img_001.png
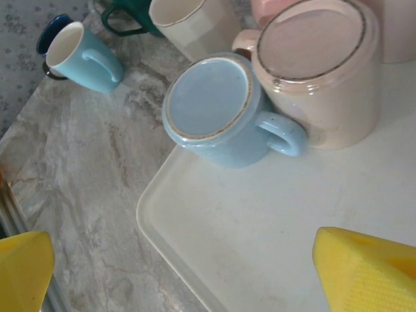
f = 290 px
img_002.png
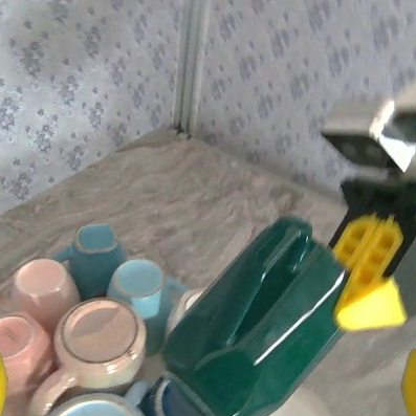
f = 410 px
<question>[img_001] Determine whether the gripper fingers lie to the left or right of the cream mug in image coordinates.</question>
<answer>left</answer>
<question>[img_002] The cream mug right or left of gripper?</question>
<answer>left</answer>
